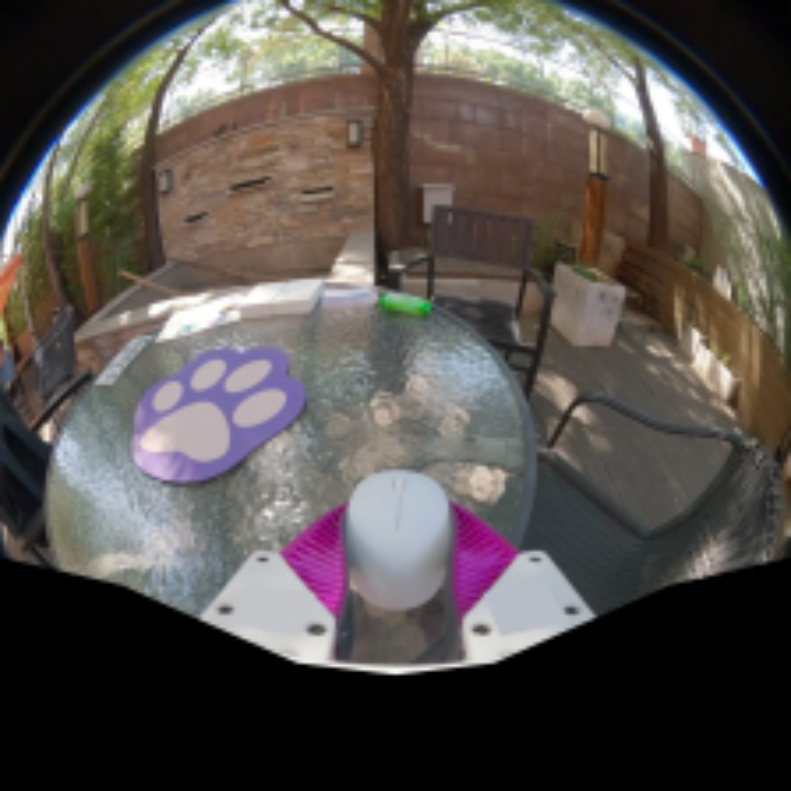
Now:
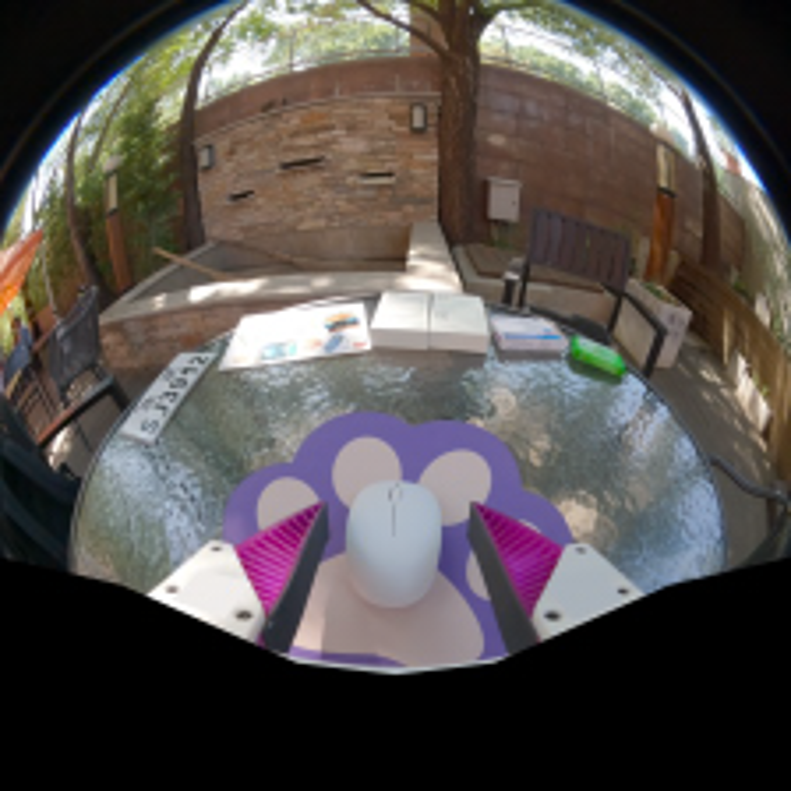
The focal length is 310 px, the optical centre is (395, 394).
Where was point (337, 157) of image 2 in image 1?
[280, 176]
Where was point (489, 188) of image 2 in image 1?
[423, 194]
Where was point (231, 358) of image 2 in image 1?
[160, 338]
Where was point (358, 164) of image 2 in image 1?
[300, 181]
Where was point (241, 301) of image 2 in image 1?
hidden
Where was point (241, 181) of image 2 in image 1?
[196, 204]
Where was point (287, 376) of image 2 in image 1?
[189, 339]
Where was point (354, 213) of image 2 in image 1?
[297, 228]
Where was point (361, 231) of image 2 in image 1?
[304, 244]
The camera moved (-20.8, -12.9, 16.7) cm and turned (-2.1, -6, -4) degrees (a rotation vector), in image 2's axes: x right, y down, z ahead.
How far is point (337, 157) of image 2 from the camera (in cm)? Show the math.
Same point in image 1: (280, 176)
Lens distortion: too large to triangulate
Estimated depth: about 223.1 cm
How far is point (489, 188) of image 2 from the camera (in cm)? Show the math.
Same point in image 1: (423, 194)
Lens distortion: too large to triangulate
Estimated depth: about 241.6 cm
